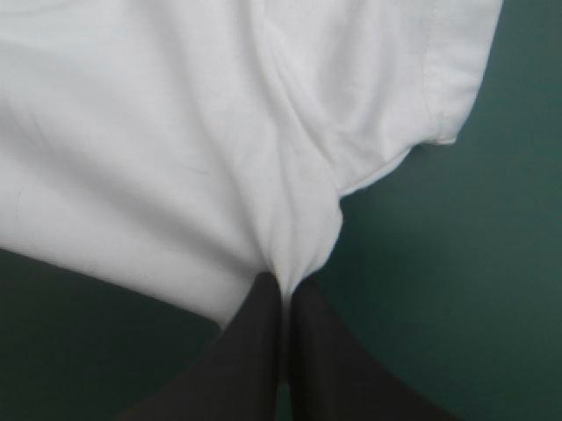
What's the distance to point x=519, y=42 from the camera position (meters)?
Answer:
Looks like 0.177 meters.
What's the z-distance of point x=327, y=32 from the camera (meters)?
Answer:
About 0.160 meters.
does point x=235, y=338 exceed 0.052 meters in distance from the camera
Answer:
Yes.
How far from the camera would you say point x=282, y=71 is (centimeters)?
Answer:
I'd say 15.7 centimeters.
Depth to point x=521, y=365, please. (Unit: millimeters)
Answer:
The depth is 179 millimeters.
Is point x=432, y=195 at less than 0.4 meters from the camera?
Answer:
Yes.
